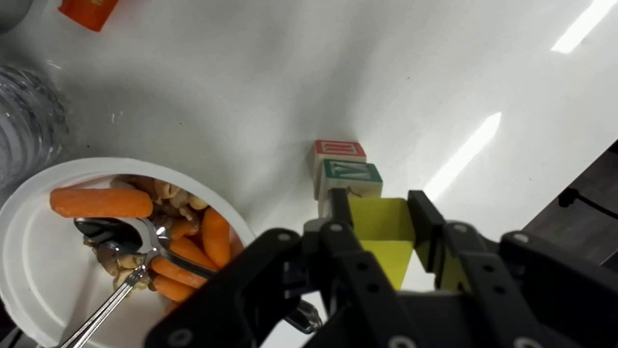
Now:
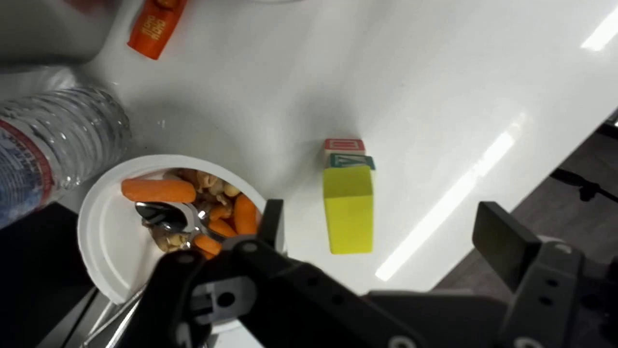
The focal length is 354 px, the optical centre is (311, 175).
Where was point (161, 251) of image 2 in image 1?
[110, 276]
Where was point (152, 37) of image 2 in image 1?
[93, 2]
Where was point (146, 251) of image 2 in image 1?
[89, 276]
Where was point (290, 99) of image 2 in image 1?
[274, 90]
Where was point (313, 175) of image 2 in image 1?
[301, 183]
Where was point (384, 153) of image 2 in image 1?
[385, 158]
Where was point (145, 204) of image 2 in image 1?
[84, 219]
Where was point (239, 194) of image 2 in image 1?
[208, 208]
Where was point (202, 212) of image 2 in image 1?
[161, 229]
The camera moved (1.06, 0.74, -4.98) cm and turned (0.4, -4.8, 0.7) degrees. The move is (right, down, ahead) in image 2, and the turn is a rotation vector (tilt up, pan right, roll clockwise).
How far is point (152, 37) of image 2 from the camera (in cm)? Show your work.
In image 1: (93, 2)
Lens distortion: small
Without the rotation = (93, 2) rotated by (-0.4, 4.8, -0.7) degrees = (131, 15)
Shift in y = 15 - 37 = -22 px
Pixels from centre = 15 - 175 = -160 px
Depth = (focal length * move down - pixels from centre * move ahead) / shift = (354 * 0.74 - (-160) * (-4.98)) / (-22) = (261.96 - 796.8) / (-22) = -534.84 / (-22) = 24.3 cm
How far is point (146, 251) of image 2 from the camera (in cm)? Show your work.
In image 1: (89, 276)
Lens distortion: small
Without the rotation = (89, 276) rotated by (-0.4, 4.8, -0.7) degrees = (129, 276)
Shift in y = 276 - 251 = 25 px
Pixels from centre = 276 - 175 = 101 px
Depth = (focal length * move down - pixels from centre * move ahead) / shift = (354 * 0.74 - 101 * (-4.98)) / 25 = (261.96 - (-502.98)) / 25 = 764.94 / 25 = 30.6 cm
